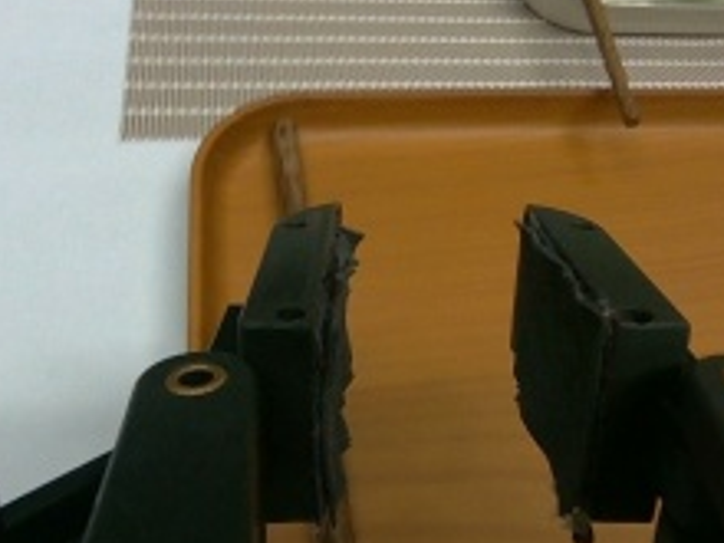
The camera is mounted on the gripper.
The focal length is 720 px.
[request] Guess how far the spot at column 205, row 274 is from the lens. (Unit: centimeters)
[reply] about 17.5 centimeters
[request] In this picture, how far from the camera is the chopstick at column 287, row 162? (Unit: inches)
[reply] about 7.9 inches
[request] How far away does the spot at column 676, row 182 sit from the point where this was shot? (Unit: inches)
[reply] about 8.7 inches
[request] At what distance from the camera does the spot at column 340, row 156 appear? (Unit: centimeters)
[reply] about 21.2 centimeters
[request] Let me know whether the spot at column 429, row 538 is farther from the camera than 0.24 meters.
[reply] no
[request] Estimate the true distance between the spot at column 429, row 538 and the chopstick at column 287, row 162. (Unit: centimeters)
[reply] about 10.7 centimeters
